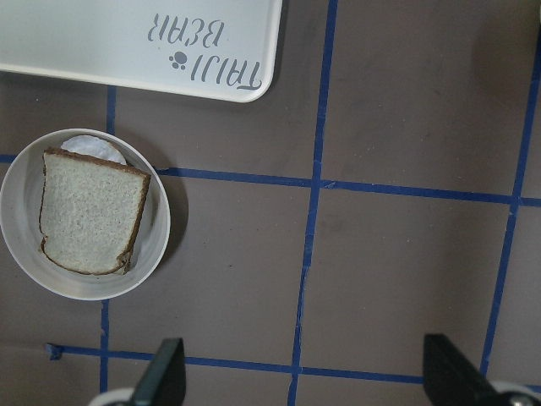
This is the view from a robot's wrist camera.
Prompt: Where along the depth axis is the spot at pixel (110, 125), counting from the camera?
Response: It's roughly 461 mm from the lens.

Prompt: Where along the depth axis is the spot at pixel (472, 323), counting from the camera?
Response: I'd say 488 mm.

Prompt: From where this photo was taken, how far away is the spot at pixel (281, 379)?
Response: Estimated at 504 mm.

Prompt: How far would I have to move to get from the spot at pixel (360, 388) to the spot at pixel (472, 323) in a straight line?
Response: 163 mm

